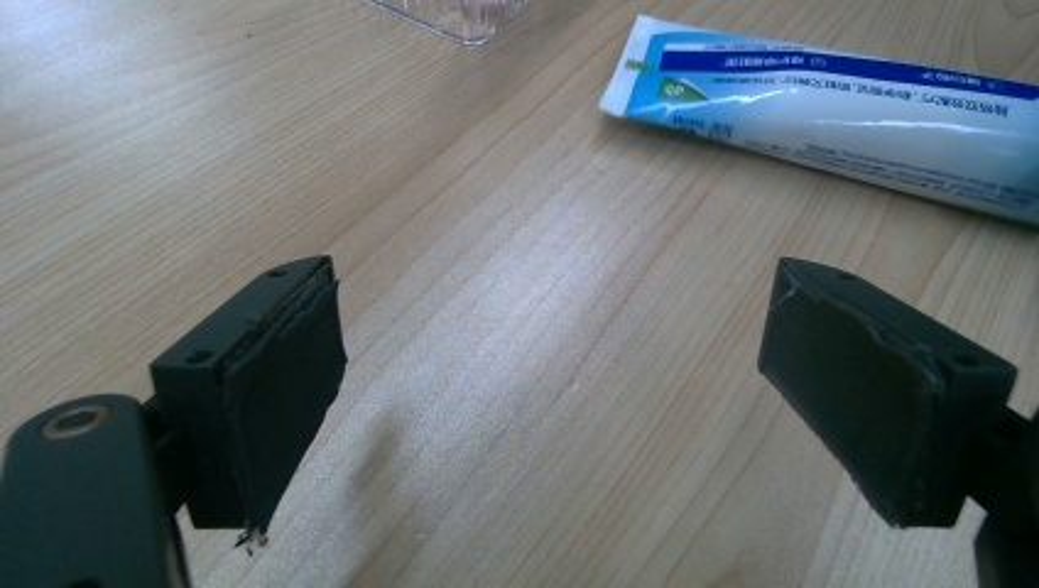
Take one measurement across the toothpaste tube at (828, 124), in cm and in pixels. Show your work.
Physical size ≈ 3.6 cm
Edge pixels: (818, 168), (846, 53)
Size in pixels = √((846 - 818)² + (168 - 53)²) = 118 px
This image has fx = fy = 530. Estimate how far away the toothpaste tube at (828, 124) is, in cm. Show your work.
Depth = focal length × physical size / size in pixels = 530 × 3.6 / 118 = 16.2 cm
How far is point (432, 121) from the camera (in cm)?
17.6
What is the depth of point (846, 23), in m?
0.218
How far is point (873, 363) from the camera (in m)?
0.074
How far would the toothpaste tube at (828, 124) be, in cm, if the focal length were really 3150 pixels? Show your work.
Depth = focal length × physical size / size in pixels = 3150 × 3.6 / 118 = 96.1 cm
